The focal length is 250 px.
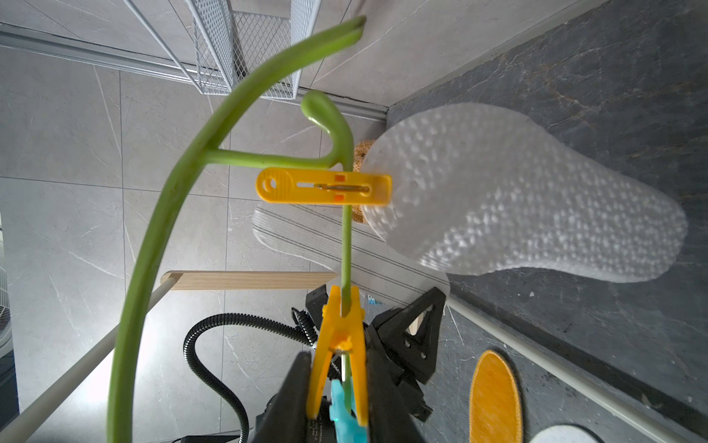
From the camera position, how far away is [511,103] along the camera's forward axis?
13.29 inches

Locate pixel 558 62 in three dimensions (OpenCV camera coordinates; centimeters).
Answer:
(24.9, -17.0, 28.3)

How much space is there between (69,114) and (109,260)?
340mm

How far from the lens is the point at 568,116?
0.891 feet

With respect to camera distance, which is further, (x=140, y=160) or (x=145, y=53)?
(x=140, y=160)

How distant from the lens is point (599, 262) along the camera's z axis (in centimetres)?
14.9

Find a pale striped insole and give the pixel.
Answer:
(298, 233)

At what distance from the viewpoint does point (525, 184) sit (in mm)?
127

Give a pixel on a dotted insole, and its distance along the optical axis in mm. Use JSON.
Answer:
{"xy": [517, 199], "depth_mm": 127}

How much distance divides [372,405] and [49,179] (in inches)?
35.11

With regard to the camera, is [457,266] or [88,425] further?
[88,425]

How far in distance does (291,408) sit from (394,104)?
2.343ft

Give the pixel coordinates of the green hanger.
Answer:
(153, 238)

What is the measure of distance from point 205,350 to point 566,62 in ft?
3.196

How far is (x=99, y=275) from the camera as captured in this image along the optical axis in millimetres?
653

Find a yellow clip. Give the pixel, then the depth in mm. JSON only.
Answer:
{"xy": [337, 344], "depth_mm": 99}

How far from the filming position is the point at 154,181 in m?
0.650

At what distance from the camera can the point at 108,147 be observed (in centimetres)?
61.3

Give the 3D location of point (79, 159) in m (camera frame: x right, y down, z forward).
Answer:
(-0.635, -0.142, 0.602)

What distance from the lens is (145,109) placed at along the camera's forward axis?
619mm

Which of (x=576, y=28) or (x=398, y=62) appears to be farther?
(x=398, y=62)
